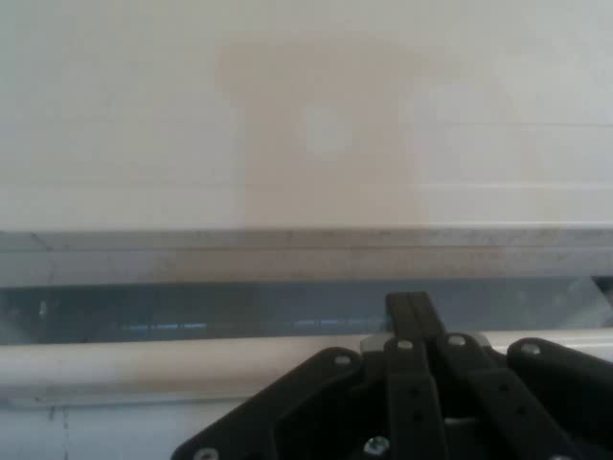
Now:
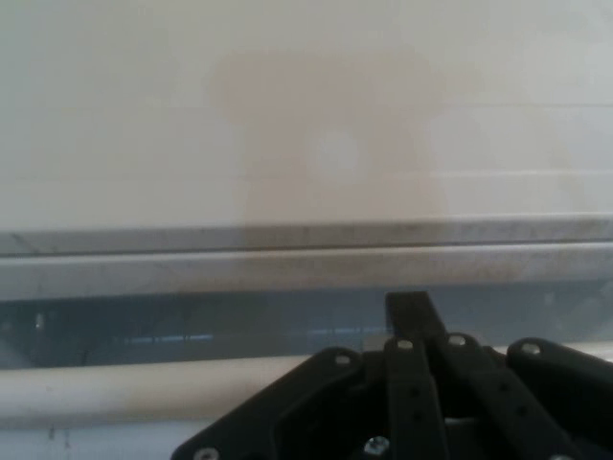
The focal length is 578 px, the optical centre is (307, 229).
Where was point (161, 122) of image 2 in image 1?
[165, 130]
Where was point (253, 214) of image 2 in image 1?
[247, 217]
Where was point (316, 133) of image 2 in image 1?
[307, 143]
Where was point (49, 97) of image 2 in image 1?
[62, 105]
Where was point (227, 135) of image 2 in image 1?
[225, 143]
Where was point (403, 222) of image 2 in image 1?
[384, 227]
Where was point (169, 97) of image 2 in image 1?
[172, 106]
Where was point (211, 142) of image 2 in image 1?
[210, 149]
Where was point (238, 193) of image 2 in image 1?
[234, 197]
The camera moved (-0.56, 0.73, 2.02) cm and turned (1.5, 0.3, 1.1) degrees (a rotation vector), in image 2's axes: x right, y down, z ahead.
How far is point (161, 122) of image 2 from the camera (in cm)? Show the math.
In image 1: (165, 130)
Lens distortion: small
With the camera's turn undone = (165, 130) rotated by (-1.5, -0.3, -1.1) degrees = (161, 148)
Disparity in y = 148 - 122 = 26 px
Pixels from centre = 148 - 229 = -81 px
Depth = (focal length * move down - pixels from centre * move ahead) / disparity = (578 * 0.73 - (-81) * 2.02) / 26 = (421.94 - (-163.62)) / 26 = 585.56 / 26 = 22.5 cm
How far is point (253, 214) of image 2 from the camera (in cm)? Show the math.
In image 1: (247, 217)
Lens distortion: small
With the camera's turn undone = (247, 217) rotated by (-1.5, -0.3, -1.1) degrees = (244, 233)
Disparity in y = 233 - 214 = 19 px
Pixels from centre = 233 - 229 = 4 px
Depth = (focal length * move down - pixels from centre * move ahead) / disparity = (578 * 0.73 - 4 * 2.02) / 19 = (421.94 - 8.08) / 19 = 413.86 / 19 = 21.8 cm
